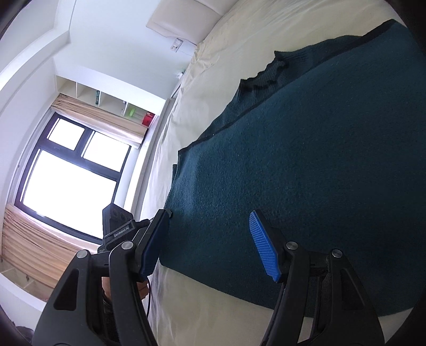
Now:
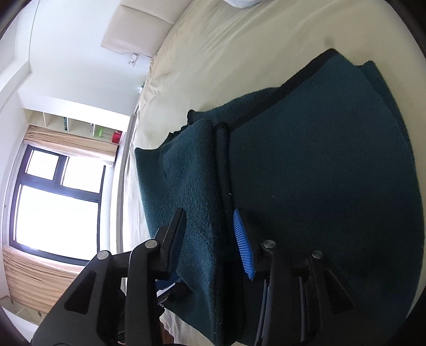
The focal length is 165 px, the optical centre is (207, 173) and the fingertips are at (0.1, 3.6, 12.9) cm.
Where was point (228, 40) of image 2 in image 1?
[302, 12]
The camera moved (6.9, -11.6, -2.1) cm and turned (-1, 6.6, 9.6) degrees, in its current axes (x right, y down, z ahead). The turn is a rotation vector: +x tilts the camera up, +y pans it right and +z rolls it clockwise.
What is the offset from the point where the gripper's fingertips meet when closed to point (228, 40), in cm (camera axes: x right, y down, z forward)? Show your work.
Match in image 1: (302, 12)
Lens distortion: too large to triangulate
Depth ≈ 16.4 cm
Right of the camera ≈ 2.8 cm
Down from the camera ≈ -17.7 cm
Offset = (right, down, depth) - fingertips = (2.8, -17.7, 16.4) - (0.1, 3.6, 12.9) = (2.7, -21.3, 3.5) cm
Between the fingers? no
